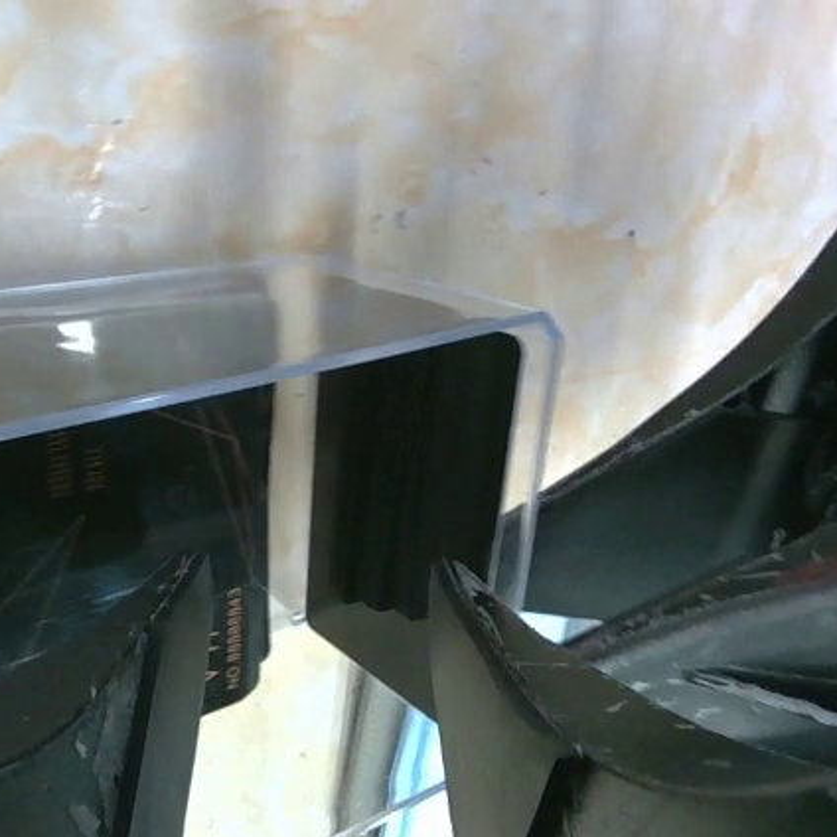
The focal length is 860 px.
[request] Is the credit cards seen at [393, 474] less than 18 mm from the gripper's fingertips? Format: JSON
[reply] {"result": false}
